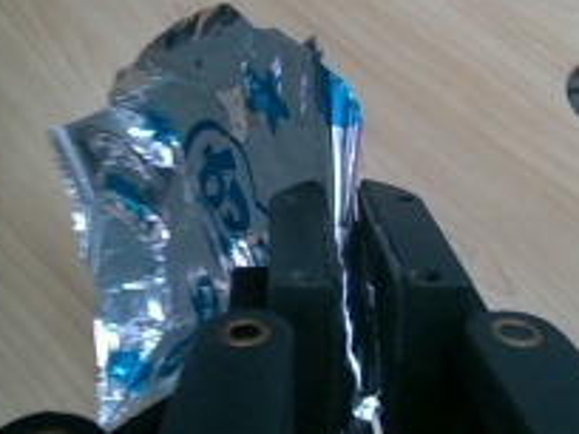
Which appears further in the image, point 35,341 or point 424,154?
point 424,154

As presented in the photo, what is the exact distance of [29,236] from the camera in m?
0.32

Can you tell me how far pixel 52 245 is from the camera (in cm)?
31.8

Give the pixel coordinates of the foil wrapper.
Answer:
(202, 191)

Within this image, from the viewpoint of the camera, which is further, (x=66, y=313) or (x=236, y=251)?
(x=66, y=313)

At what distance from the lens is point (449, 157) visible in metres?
0.34

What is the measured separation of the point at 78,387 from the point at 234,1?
237 mm

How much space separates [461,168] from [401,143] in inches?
1.37

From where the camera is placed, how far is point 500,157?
0.34m

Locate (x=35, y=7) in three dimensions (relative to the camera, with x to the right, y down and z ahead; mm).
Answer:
(-156, -129, 373)

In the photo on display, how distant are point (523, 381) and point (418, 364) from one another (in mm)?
17

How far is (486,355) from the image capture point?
0.218ft

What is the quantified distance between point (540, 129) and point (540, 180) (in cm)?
3.1

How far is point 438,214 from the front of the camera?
32.4 cm

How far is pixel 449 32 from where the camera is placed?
0.36 m

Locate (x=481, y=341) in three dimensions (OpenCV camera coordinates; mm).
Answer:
(21, 14, 69)

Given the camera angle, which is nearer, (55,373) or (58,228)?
(55,373)

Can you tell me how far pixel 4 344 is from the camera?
30.1 centimetres
